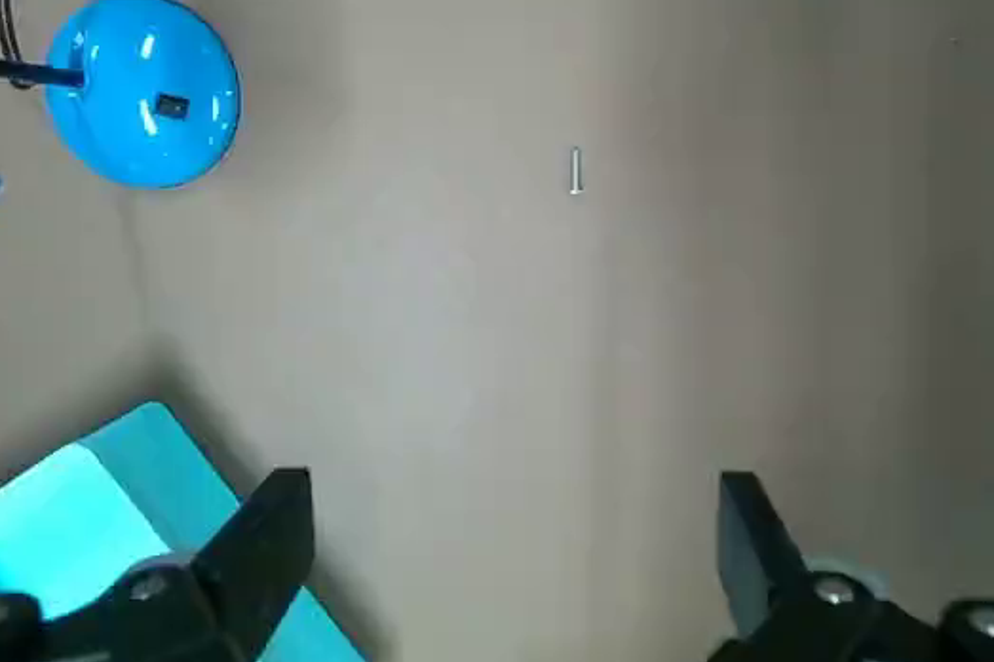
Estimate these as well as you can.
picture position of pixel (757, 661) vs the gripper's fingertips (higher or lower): lower
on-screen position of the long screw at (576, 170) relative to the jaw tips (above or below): above
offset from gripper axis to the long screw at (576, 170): right: 1.5 cm, up: 5.6 cm
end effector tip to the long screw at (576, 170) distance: 41.5 cm
